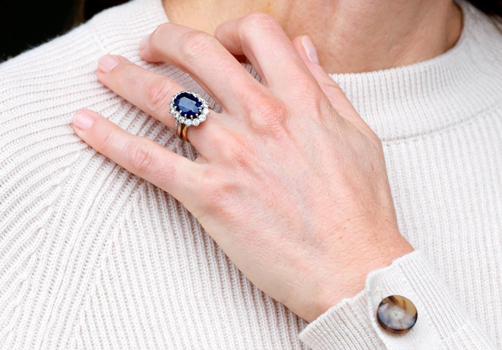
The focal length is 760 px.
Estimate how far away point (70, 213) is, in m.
0.333
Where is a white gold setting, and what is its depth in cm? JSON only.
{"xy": [190, 118], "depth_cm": 33.2}
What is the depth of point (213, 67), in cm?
33.8
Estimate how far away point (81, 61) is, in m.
0.363
